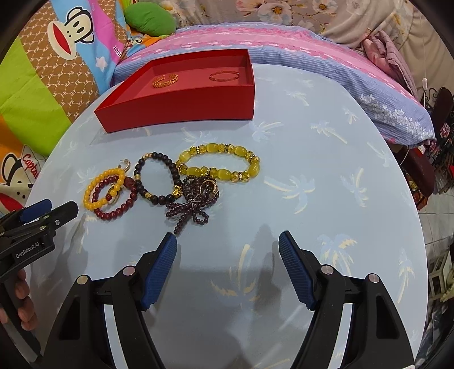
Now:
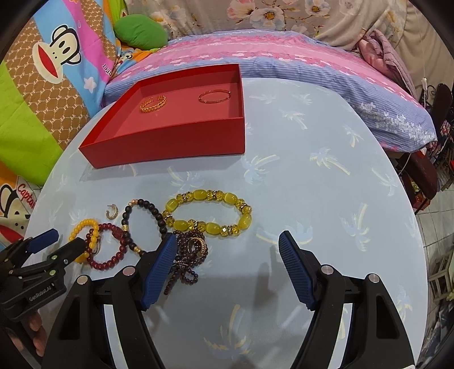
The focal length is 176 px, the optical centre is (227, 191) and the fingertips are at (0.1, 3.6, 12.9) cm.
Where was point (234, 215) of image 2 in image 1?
[244, 165]
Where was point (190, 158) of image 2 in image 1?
[202, 121]
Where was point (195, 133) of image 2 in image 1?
[211, 96]
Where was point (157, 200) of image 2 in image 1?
[171, 153]
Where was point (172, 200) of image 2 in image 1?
[185, 152]
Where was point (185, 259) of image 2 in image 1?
[198, 197]
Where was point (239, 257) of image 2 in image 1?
[248, 202]
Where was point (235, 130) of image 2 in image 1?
[245, 96]
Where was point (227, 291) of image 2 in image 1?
[237, 231]
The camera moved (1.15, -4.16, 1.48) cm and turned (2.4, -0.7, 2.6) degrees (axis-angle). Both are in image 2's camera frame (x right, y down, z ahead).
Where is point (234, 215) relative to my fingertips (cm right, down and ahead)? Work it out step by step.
In image 1: (244, 165)
Lens distortion: small
With the camera's turn undone = (244, 165) rotated by (-2.4, 0.7, -2.6) degrees = (245, 172)
Shift in y = 172 − 215 = -43 px
Pixels from centre = 172 − 191 = -19 px
Depth = (focal length × move down − pixels from centre × move ahead) ÷ shift = (176 × (-4.16) − (-19) × 1.48) ÷ (-43) = (-732.16 − (-28.12)) ÷ (-43) = -704.04 ÷ (-43) = 16.4 cm
Right of the camera = (x − centre x) × depth ÷ focal length = (234 − 227) × 16.4 ÷ 176 = 0.7 cm
Down from the camera = (y − centre y) × depth ÷ focal length = (215 − 191) × 16.4 ÷ 176 = 2.2 cm
Offset = (right, down, depth) − fingertips = (0.7, 2.2, 16.4) − (0.1, 3.6, 12.9) = (0.6, -1.4, 3.5) cm
Would closing now pinch that exact spot? no
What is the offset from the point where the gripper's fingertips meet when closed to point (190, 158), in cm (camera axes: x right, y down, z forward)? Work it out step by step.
In image 1: (202, 121)
Lens distortion: too large to triangulate
Depth by eye ≈ 20.7 cm
Right of the camera ≈ -4.5 cm
Down from the camera ≈ -4.0 cm
Offset = (right, down, depth) − fingertips = (-4.5, -4.0, 20.7) − (0.1, 3.6, 12.9) = (-4.6, -7.6, 7.8) cm
Would closing now pinch that exact spot? no
